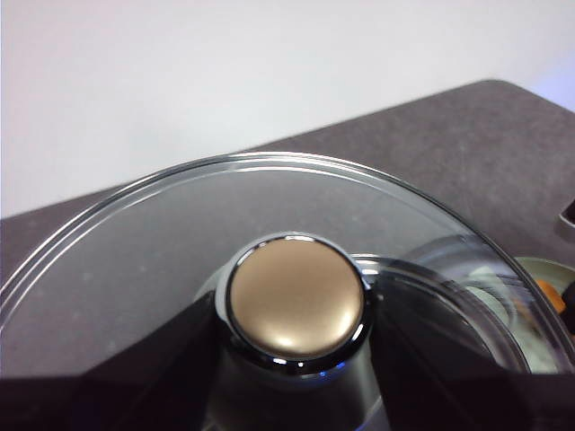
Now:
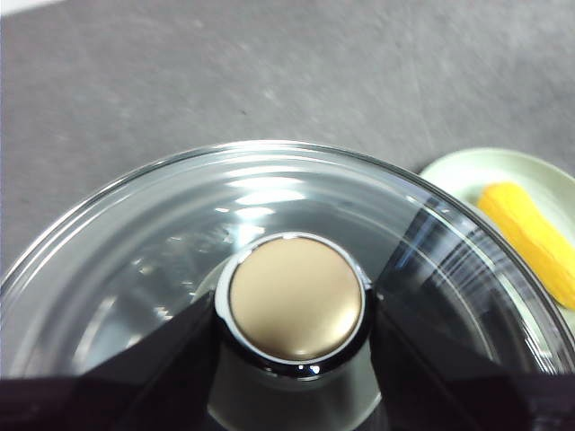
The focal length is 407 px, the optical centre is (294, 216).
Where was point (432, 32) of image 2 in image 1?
[481, 175]
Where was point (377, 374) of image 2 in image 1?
on the gripper
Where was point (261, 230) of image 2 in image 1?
hidden
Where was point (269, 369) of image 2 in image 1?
moved
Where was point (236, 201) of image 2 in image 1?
hidden
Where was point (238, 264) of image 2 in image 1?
moved
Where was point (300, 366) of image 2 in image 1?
moved
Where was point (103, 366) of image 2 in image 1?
on the gripper
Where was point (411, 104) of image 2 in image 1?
hidden
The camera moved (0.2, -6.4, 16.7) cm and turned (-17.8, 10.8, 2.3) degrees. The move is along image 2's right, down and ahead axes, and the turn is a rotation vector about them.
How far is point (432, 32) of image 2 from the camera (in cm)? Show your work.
Same point in image 1: (481, 175)
Lens distortion: small
With the camera's turn undone = (481, 175) rotated by (17.8, -10.8, -2.3) degrees = (401, 40)
Shift in x = 401 - 432 = -31 px
Pixels from centre = 401 - 294 = 107 px
Depth = (focal length · move right - pixels from centre · move ahead) / shift = (407 · 0.2 - 107 · 16.7) / (-31) = (81.4 - 1786.9) / (-31) = -1705.5 / (-31) = 55.0 cm
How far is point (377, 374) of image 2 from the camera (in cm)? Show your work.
Same point in image 1: it moves with the camera, so can't triangulate
Depth ≈ 11.2 cm
